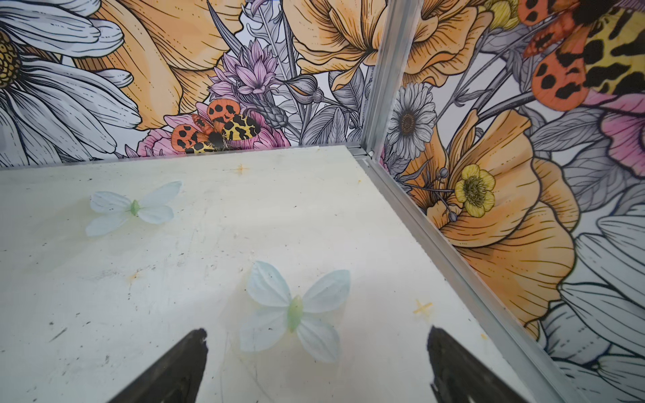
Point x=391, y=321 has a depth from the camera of 0.210 m.
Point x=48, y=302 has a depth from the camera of 0.198 m.
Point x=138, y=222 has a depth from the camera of 0.270 m.
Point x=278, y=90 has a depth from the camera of 0.396 m.
